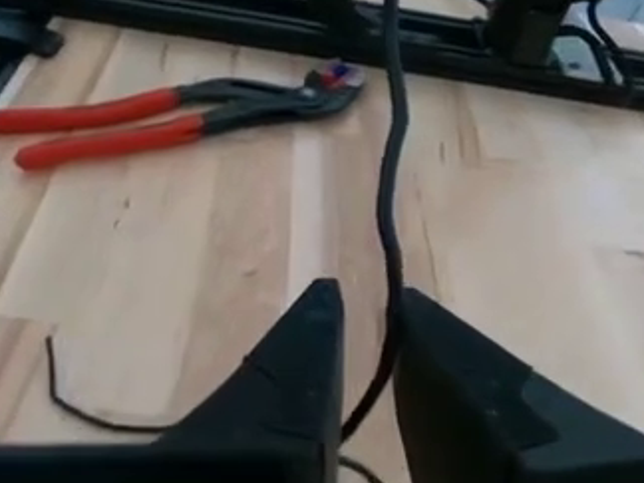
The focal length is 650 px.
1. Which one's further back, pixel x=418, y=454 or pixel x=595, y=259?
pixel x=595, y=259
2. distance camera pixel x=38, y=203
32.7 centimetres
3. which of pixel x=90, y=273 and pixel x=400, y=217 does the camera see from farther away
pixel x=400, y=217
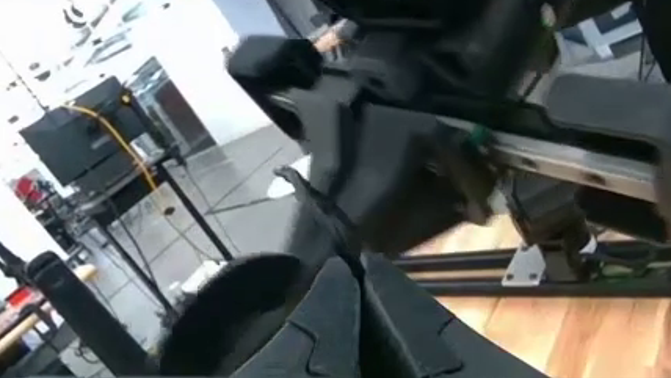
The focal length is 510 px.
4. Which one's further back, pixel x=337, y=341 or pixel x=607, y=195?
pixel x=607, y=195
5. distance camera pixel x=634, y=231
15.4 centimetres
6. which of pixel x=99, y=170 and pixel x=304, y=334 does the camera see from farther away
pixel x=99, y=170
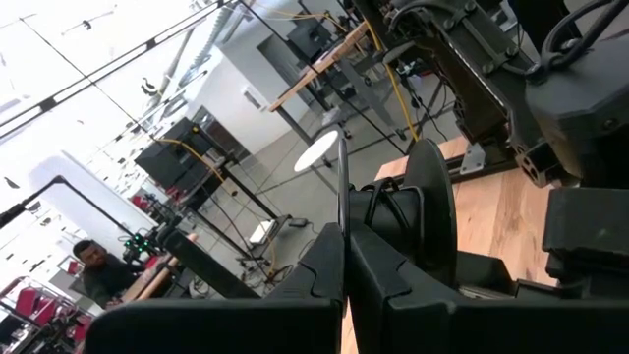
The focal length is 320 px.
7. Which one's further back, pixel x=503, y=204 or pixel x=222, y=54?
pixel x=222, y=54
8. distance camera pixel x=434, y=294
5.9 centimetres
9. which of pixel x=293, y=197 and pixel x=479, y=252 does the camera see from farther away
pixel x=293, y=197
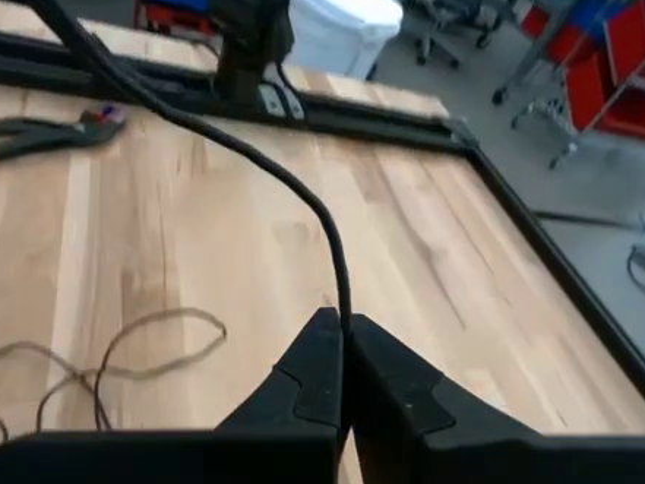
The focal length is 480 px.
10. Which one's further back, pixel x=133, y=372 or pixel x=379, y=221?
pixel x=379, y=221
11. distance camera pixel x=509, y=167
270.5 centimetres
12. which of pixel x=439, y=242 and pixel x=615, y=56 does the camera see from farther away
pixel x=615, y=56
